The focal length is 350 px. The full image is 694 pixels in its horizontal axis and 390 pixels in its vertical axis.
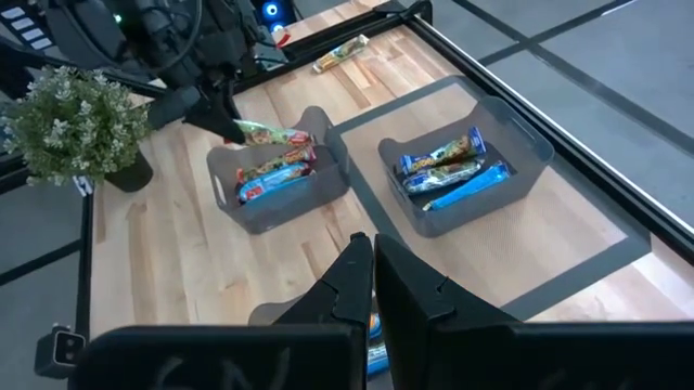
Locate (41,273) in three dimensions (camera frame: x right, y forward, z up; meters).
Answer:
(-1.447, 1.670, -0.389)

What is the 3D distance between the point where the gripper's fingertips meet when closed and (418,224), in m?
0.374

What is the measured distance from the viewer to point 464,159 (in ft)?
1.742

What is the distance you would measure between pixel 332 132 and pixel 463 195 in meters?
0.238

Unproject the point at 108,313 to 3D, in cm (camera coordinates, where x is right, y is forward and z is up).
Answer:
(-33.8, 50.1, -17.4)

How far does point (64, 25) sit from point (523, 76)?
2010mm

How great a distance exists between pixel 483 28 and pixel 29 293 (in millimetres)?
2793

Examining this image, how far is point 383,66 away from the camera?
723mm

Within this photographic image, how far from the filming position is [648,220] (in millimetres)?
435

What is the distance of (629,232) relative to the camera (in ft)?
1.446

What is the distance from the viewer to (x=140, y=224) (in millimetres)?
588

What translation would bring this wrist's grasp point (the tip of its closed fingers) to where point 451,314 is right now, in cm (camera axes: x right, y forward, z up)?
(0.8, -4.7, -0.3)

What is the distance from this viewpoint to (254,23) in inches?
27.82

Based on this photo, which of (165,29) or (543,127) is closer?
(165,29)

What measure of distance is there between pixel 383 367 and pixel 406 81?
0.508m

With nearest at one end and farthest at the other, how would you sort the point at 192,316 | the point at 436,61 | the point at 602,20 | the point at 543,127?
the point at 192,316 → the point at 543,127 → the point at 436,61 → the point at 602,20

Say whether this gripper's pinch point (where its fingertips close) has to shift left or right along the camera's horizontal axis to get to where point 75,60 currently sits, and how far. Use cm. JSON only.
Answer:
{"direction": "left", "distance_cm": 26.3}

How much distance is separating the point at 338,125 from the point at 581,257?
0.423 metres

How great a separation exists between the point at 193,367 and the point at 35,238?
237.6 cm

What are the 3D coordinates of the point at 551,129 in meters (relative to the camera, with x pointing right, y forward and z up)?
(0.315, 0.539, 0.096)

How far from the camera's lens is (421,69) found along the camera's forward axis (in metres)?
0.697

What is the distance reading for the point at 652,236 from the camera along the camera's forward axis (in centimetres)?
43.3

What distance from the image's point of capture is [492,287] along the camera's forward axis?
1.416 ft

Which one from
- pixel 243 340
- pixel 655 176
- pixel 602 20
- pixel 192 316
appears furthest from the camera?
pixel 602 20

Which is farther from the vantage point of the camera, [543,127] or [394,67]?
[394,67]

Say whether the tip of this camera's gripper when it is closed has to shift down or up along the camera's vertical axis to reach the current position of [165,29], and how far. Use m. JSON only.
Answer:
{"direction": "up", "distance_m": 0.191}

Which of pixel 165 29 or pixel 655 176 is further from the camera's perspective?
pixel 655 176
